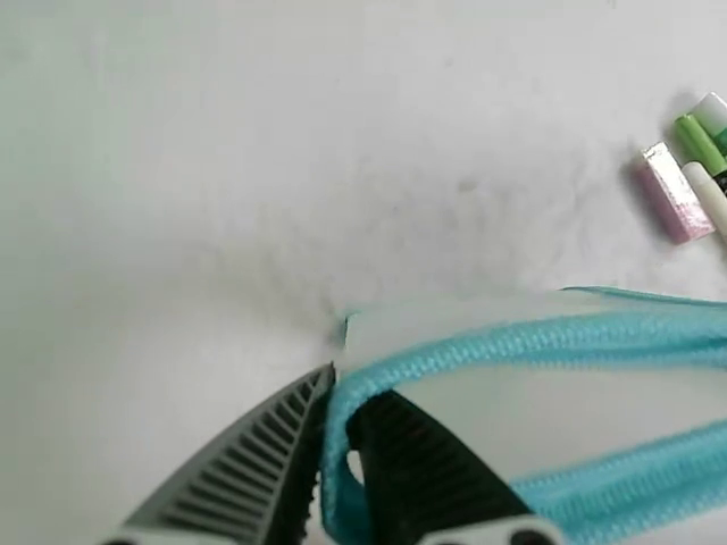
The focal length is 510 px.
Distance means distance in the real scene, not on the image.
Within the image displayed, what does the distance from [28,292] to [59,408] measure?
0.07m

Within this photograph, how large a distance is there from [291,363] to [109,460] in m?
0.11

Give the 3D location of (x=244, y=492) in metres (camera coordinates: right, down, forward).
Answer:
(-0.020, 0.037, 0.087)

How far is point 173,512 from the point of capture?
8.1 centimetres

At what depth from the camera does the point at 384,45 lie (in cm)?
32.1

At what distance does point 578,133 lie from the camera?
0.31 metres

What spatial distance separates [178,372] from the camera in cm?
29.3

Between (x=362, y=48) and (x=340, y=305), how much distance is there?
0.533 ft

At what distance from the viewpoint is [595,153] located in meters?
0.30

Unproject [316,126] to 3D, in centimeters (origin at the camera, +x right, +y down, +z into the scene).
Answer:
(-2.9, -9.0, 31.5)

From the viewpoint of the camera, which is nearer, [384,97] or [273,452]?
[273,452]

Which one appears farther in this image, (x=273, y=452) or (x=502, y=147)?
(x=502, y=147)

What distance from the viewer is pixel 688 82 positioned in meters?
0.31

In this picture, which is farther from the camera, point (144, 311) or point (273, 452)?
point (144, 311)

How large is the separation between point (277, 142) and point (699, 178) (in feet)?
0.81

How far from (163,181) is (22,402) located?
0.15 meters

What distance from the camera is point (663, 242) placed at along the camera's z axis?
29.9cm

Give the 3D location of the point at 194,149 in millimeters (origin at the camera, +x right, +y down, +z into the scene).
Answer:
(-104, -77, 316)

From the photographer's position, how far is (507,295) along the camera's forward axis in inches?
11.55

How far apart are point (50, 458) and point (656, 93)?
1.351 feet

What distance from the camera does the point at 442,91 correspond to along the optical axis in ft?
1.03
